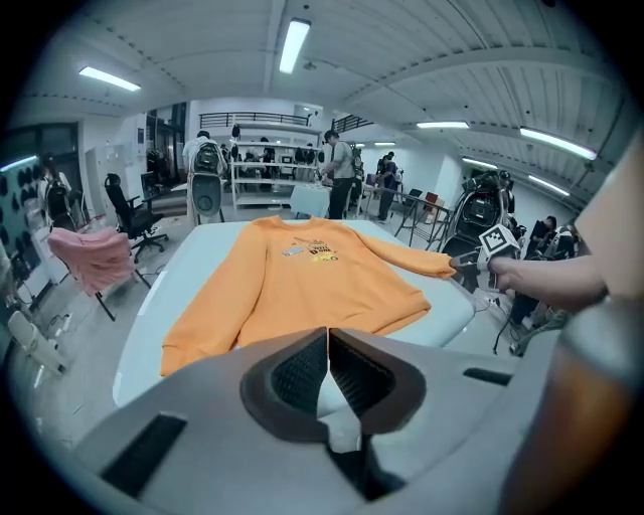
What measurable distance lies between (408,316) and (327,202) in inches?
96.20

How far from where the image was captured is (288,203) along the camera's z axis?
3.342 meters

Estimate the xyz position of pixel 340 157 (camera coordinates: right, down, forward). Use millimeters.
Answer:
(231, -1506, 2115)

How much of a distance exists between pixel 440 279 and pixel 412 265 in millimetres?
110

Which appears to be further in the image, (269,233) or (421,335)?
(269,233)

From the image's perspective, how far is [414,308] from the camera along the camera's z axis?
26.5 centimetres

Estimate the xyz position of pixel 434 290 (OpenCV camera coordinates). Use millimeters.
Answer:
(294, 97, 355)

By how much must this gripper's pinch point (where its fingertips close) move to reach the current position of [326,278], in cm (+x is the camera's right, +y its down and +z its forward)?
(-0.6, 0.0, 22.8)

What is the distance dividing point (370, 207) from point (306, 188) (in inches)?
108.70

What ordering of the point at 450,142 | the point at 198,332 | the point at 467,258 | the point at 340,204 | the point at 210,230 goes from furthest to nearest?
the point at 450,142 > the point at 340,204 > the point at 210,230 > the point at 467,258 > the point at 198,332

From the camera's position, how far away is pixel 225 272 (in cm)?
28.5

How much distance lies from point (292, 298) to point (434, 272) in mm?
409

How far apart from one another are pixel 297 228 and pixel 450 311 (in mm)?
533

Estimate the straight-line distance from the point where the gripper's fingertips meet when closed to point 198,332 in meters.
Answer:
0.216

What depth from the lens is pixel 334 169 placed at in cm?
225.6

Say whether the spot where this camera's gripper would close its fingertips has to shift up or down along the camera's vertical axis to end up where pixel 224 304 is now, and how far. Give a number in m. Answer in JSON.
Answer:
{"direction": "down", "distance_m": 0.029}

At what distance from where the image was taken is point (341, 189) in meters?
2.411

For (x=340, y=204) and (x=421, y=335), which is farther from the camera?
(x=340, y=204)

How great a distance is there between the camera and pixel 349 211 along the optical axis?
12.928 ft

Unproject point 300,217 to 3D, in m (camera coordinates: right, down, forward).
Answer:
(-0.513, -0.745, 3.009)

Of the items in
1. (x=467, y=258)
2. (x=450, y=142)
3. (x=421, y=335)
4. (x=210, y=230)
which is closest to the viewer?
(x=421, y=335)

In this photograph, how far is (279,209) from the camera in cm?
333.0

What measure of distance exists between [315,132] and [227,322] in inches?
159.12

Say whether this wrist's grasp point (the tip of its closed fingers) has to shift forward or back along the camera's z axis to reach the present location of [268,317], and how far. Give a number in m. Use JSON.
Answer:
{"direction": "forward", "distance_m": 0.118}

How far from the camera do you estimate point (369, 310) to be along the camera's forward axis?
26.2 centimetres

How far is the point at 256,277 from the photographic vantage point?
29.1 centimetres
